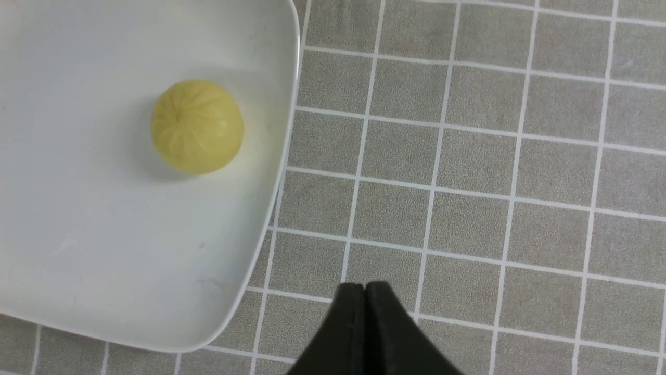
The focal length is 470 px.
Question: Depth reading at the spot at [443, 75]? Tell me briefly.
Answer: 30.4 cm, roughly.

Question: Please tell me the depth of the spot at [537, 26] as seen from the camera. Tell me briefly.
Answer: 30.2 cm, roughly.

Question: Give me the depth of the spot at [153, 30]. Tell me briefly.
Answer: Estimated at 31.6 cm.

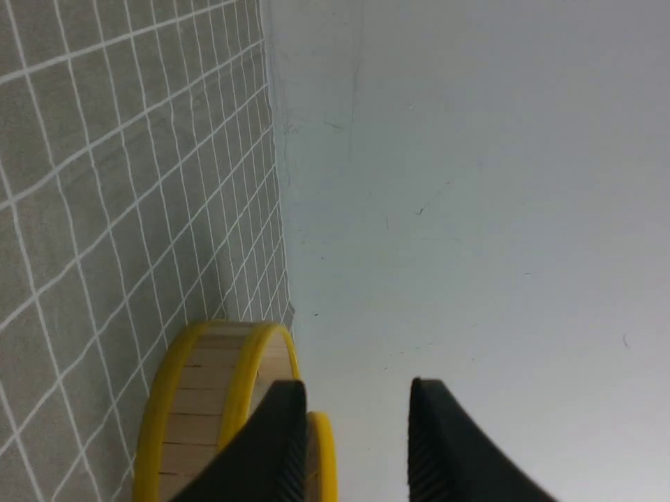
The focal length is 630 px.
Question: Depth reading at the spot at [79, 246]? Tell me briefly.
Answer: 30.9 cm, roughly.

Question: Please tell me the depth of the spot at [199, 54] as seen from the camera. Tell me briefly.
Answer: 50.3 cm, roughly.

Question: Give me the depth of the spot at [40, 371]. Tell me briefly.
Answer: Estimated at 27.2 cm.

